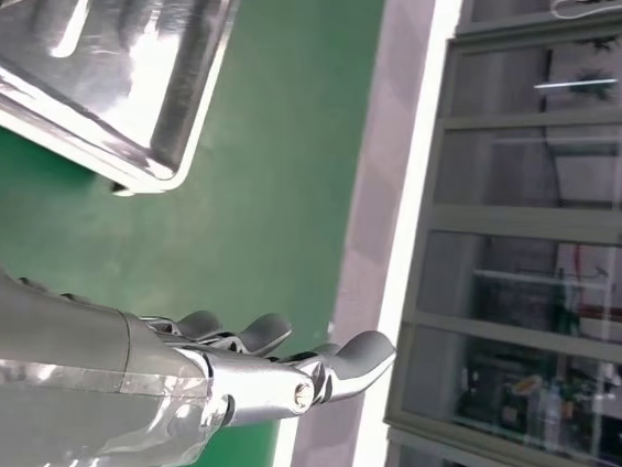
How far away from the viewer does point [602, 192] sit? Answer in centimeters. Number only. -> 263.1
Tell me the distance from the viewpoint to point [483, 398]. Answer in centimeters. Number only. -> 266.5
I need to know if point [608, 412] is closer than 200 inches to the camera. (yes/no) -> yes
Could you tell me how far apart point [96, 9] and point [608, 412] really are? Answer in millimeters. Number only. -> 2826
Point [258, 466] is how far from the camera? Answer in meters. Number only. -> 0.642
